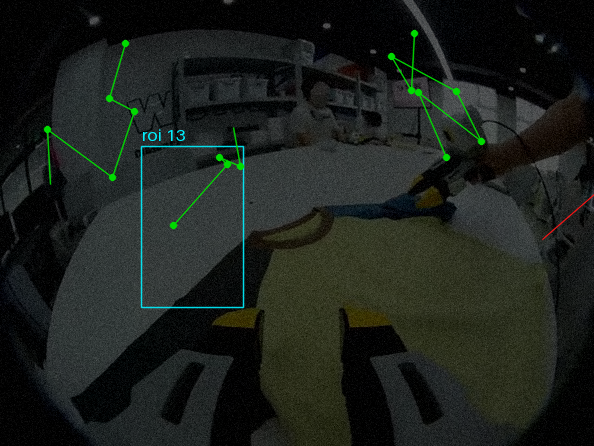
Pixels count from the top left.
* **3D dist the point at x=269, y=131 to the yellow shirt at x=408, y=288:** 244 cm
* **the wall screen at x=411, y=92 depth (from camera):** 155 cm
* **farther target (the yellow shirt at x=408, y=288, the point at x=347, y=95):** the point at x=347, y=95
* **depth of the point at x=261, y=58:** 170 cm
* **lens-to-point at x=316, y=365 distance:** 11 cm
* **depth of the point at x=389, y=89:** 408 cm
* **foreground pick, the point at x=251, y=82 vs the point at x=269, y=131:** the point at x=251, y=82
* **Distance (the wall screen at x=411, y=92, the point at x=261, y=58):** 177 cm
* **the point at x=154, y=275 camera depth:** 20 cm
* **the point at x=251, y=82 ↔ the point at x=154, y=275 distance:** 232 cm
